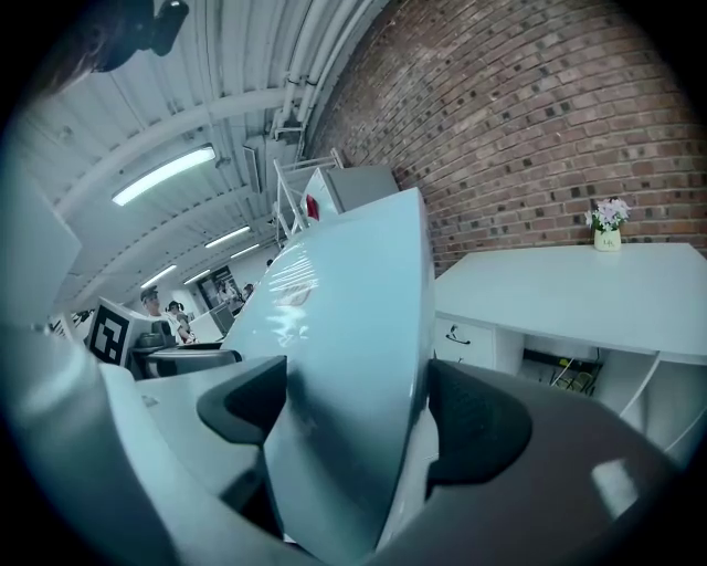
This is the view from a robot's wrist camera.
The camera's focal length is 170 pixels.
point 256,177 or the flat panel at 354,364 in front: flat panel at 354,364
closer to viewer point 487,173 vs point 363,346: point 363,346
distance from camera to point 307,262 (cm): 14
